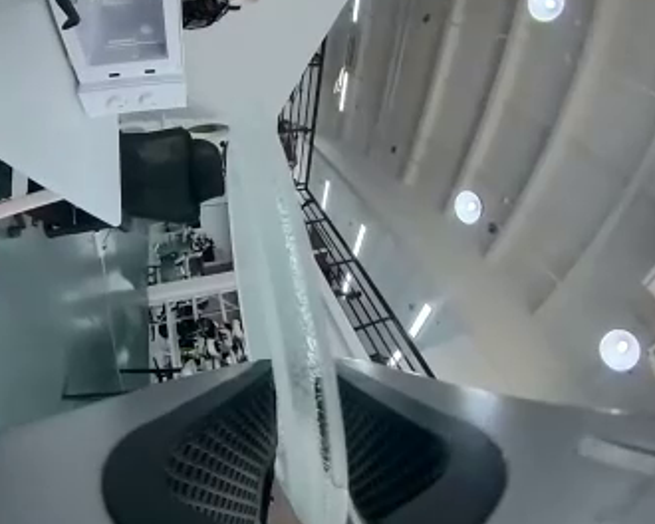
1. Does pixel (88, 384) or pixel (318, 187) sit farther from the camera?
Pixel (318, 187).
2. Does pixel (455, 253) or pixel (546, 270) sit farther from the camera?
Pixel (455, 253).
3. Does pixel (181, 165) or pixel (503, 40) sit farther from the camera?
Pixel (503, 40).
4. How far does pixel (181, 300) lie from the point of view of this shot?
15.3 feet.
